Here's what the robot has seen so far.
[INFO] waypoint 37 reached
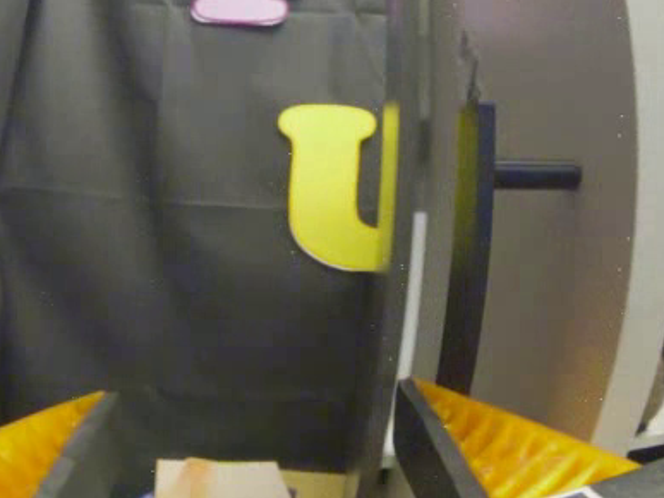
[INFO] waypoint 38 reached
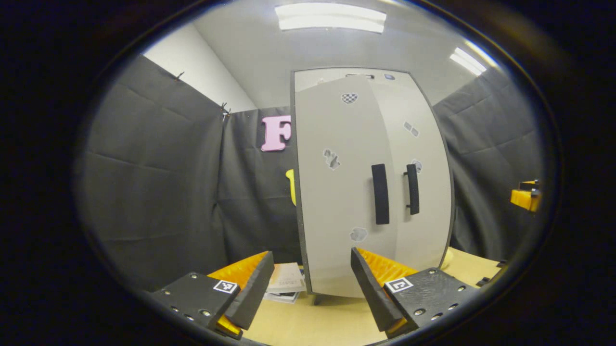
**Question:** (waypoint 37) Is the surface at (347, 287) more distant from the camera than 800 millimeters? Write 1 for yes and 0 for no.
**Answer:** 1

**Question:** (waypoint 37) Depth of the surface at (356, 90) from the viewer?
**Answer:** About 1024 millimeters

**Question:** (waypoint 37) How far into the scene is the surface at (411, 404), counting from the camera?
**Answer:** About 151 millimeters

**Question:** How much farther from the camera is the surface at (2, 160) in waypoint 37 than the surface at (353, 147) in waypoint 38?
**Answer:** 680 millimeters

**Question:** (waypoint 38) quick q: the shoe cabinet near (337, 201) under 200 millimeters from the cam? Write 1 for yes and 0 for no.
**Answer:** 0

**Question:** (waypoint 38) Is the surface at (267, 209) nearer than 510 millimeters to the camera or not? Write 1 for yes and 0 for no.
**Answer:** 0

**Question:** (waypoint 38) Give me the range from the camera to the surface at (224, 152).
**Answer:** About 954 millimeters

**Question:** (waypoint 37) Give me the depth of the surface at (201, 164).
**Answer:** About 998 millimeters

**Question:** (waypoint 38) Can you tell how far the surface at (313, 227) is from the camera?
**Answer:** About 250 millimeters

